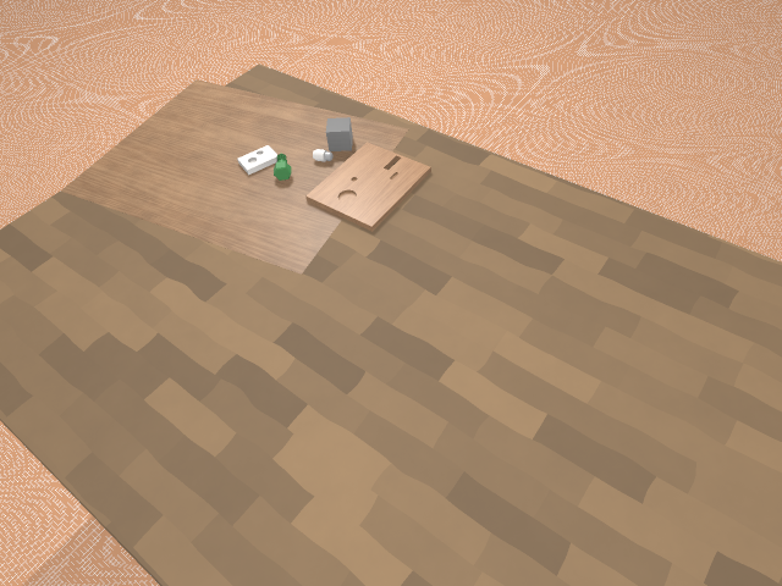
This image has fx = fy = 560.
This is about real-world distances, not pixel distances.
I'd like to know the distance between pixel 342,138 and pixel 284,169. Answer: 14 cm
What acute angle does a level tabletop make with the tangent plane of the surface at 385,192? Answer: 0°
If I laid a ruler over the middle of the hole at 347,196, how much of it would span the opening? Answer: 4 cm
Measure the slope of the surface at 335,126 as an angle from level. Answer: 2°
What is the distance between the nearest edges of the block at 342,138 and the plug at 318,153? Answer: 2 cm
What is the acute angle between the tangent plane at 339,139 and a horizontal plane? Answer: 90°
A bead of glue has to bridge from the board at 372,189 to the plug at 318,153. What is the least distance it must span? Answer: 3 cm
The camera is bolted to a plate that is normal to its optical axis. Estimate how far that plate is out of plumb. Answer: 51°
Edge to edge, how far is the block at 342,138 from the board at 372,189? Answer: 2 cm
